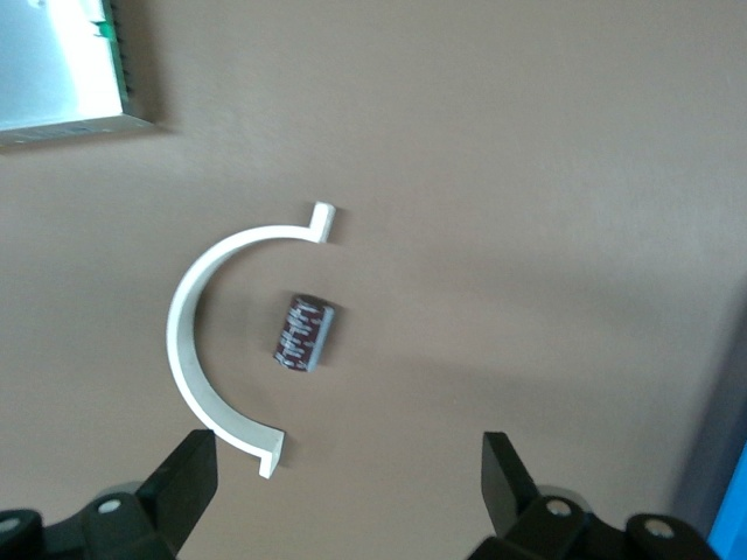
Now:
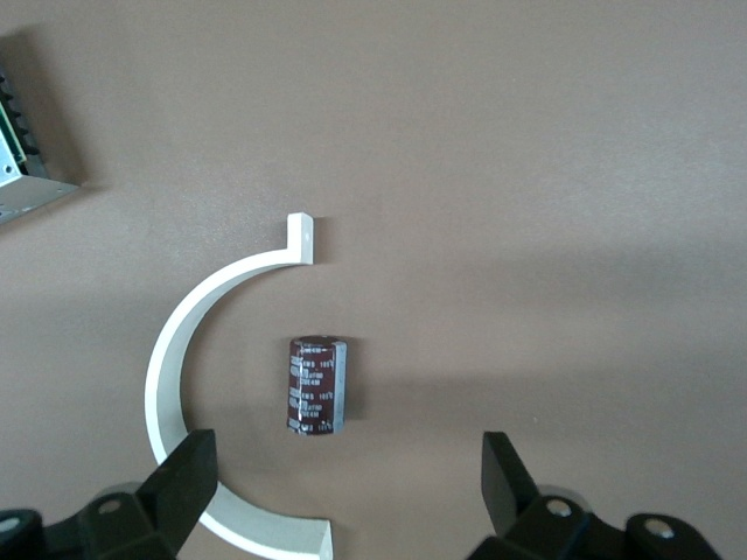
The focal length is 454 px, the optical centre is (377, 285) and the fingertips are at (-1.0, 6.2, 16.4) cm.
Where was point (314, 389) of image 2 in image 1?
[302, 337]
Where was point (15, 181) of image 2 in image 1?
[114, 116]
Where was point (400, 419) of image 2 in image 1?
[358, 375]
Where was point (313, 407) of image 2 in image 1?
[297, 350]
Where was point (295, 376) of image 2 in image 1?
[290, 323]
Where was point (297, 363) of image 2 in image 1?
[293, 314]
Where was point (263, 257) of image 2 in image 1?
[289, 229]
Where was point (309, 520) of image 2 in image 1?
[269, 428]
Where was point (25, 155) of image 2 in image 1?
[126, 95]
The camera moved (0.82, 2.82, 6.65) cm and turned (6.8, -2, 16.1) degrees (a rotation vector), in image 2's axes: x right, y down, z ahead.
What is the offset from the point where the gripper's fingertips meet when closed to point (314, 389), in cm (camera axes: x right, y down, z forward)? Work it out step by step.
Same point in image 1: (302, 337)
Lens distortion: small
With the camera's turn undone = (302, 337) rotated by (-6.8, 2, -16.1) degrees = (342, 409)
Disparity in x = 342 − 314 = 28 px
Pixels from centre = 342 − 377 = -35 px
Depth = (focal length × move right − pixels from centre × move ahead) / disparity = (454 × 0.82 − (-35) × 6.65) / 28 = (372.28 − (-232.75)) / 28 = 605.03 / 28 = 21.6 cm
Right of the camera = (x − centre x) × depth / focal length = (314 − 377) × 21.6 / 454 = -3.0 cm
Down from the camera = (y − centre y) × depth / focal length = (389 − 285) × 21.6 / 454 = 4.9 cm
From the fingertips = (right, down, depth) − fingertips = (-3.0, 4.9, 21.6) − (-1.0, 6.2, 16.4) = (-2.0, -1.3, 5.2) cm
If I closed now, would that point be between the fingertips? no
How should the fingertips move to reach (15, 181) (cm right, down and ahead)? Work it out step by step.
Same point in image 1: (114, 116)
Lens distortion: small
With the camera's turn undone = (114, 116) rotated by (-6.8, 2, -16.1) degrees = (114, 250)
Disparity in x = 114 − 15 = 99 px
Pixels from centre = 114 − 377 = -263 px
Depth = (focal length × move right − pixels from centre × move ahead) / disparity = (454 × 0.82 − (-263) × 6.65) / 99 = (372.28 − (-1748.95)) / 99 = 2121.23 / 99 = 21.4 cm
Right of the camera ≈ -17.3 cm
Down from the camera ≈ -4.9 cm
From the fingertips = (right, down, depth) − fingertips = (-17.3, -4.9, 21.4) − (-1.0, 6.2, 16.4) = (-16.3, -11.1, 5.0) cm
If I closed now, would that point be between the fingertips? no
